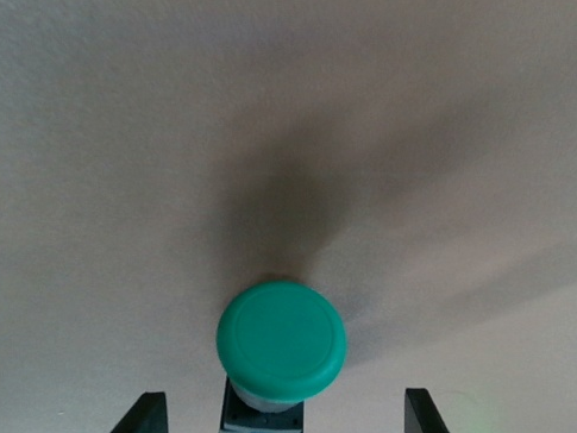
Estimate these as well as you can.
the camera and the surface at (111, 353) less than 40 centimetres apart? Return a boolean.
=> true
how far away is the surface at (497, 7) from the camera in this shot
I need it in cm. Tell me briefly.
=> Roughly 9.5 centimetres from the viewpoint.
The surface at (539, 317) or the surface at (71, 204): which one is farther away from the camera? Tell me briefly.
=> The surface at (539, 317), by depth.
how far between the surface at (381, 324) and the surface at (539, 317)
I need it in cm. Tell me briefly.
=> Around 6.0 centimetres, point to point.
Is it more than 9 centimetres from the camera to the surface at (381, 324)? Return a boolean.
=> true
